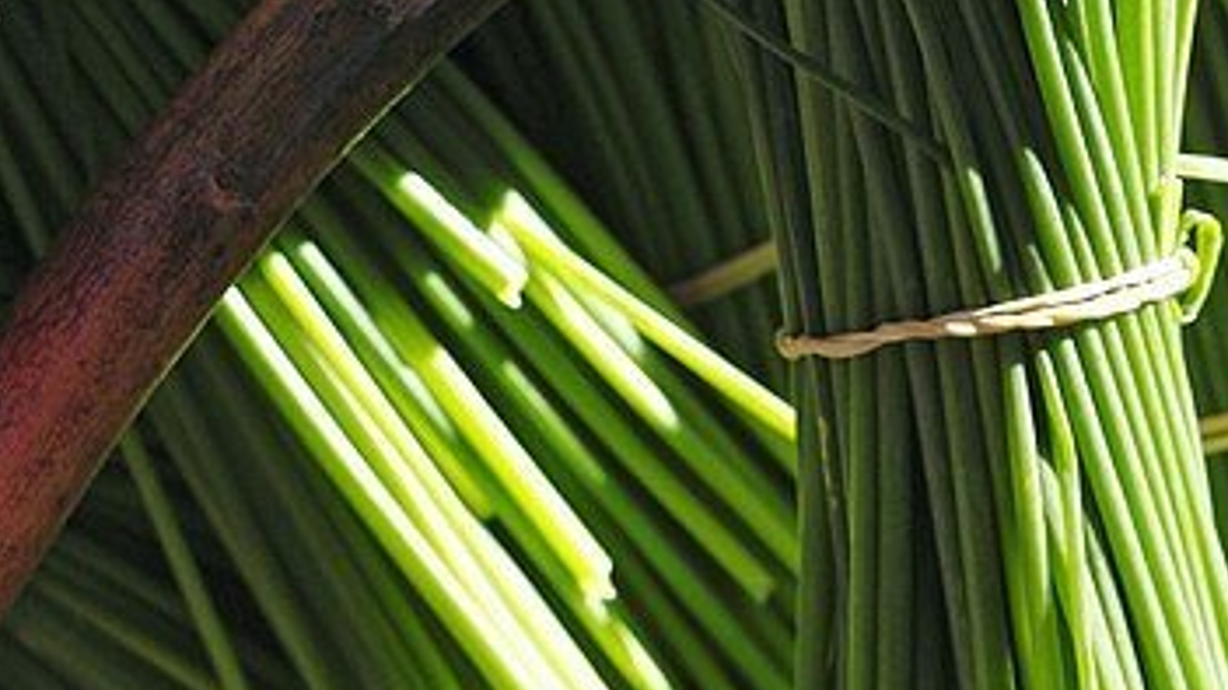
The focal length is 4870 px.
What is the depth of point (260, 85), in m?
0.524
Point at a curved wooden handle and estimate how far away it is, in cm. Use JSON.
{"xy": [190, 250], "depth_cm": 51.8}
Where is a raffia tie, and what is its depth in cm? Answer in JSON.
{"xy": [1016, 309], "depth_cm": 49.6}
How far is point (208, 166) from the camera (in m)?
0.520
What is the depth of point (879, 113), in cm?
49.9
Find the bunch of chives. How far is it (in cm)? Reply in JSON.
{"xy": [421, 285], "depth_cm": 54.5}
